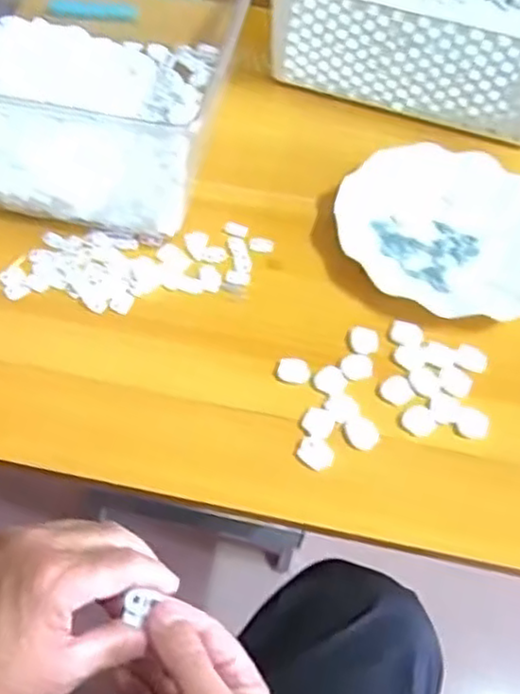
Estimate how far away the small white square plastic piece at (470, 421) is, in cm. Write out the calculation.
Edges: (454, 423), (490, 423)
Physical span ≈ 2.5 cm
Span in pixels = 490 - 454 = 36 px
Focal length ≈ 670 px
Depth = focal length · physical span / span in pixels = 670 · 2.5 / 36 = 46.5 cm
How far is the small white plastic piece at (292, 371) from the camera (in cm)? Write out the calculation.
Edges: (274, 372), (311, 372)
Physical span ≈ 2.7 cm
Span in pixels = 311 - 274 = 37 px
Depth = focal length · physical span / span in pixels = 670 · 2.7 / 37 = 48.9 cm
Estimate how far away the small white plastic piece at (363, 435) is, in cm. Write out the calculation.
Edges: (343, 434), (379, 434)
Physical span ≈ 2.6 cm
Span in pixels = 379 - 343 = 36 px
Depth = focal length · physical span / span in pixels = 670 · 2.6 / 36 = 48.4 cm
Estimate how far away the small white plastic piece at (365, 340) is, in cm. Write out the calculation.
Edges: (348, 340), (378, 340)
Physical span ≈ 2.4 cm
Span in pixels = 378 - 348 = 30 px
Depth = focal length · physical span / span in pixels = 670 · 2.4 / 30 = 53.6 cm
